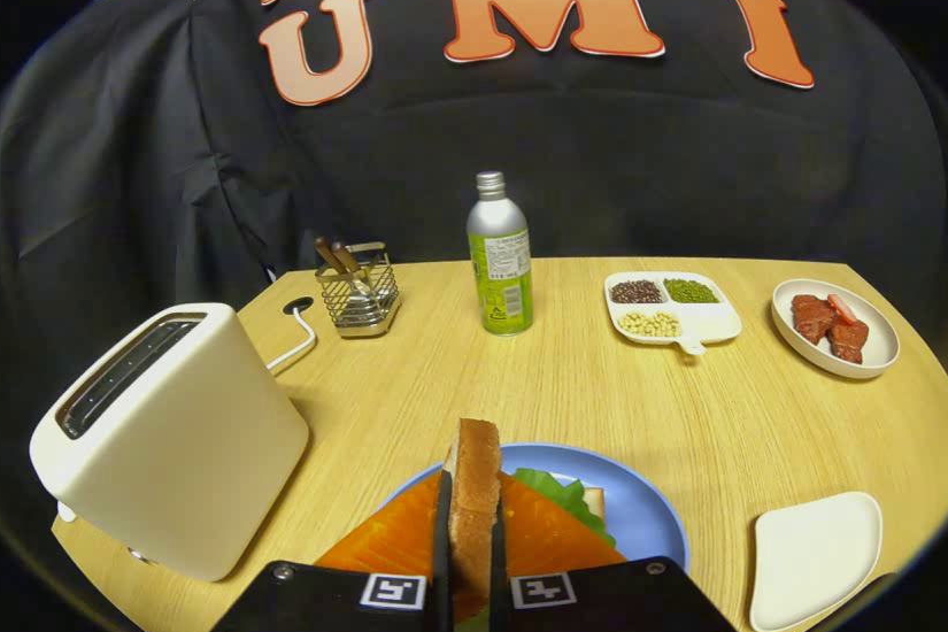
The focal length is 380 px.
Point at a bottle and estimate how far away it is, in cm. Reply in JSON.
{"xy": [493, 224], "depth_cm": 35.9}
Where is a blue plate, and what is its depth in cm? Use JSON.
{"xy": [641, 523], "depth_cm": 19.8}
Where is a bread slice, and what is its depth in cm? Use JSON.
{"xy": [474, 560], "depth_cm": 8.6}
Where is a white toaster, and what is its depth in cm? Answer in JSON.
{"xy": [171, 433], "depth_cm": 15.8}
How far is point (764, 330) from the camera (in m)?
0.364
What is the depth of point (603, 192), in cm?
57.7
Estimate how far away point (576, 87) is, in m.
0.468
